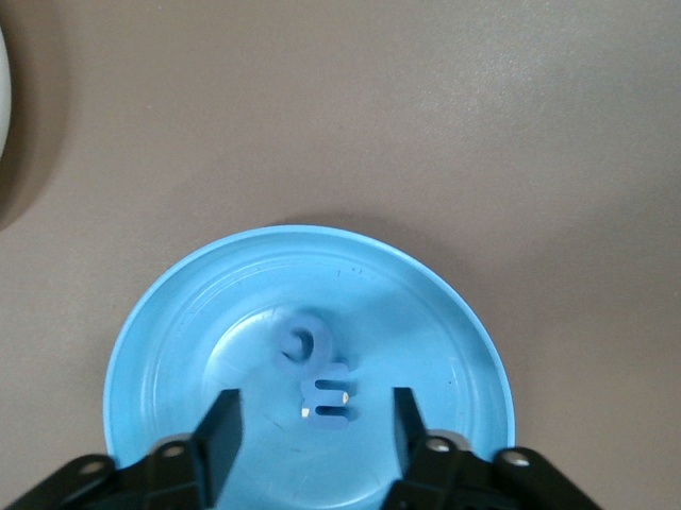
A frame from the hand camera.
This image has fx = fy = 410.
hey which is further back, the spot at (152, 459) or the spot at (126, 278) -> spot at (126, 278)
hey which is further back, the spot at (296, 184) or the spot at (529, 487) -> spot at (296, 184)
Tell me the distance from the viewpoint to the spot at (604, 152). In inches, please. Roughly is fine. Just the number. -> 8
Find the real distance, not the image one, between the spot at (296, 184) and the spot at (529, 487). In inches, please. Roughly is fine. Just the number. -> 6
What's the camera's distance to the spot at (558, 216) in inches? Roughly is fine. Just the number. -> 8
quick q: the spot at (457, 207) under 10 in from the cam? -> Yes
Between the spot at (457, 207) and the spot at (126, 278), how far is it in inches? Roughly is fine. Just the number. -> 7
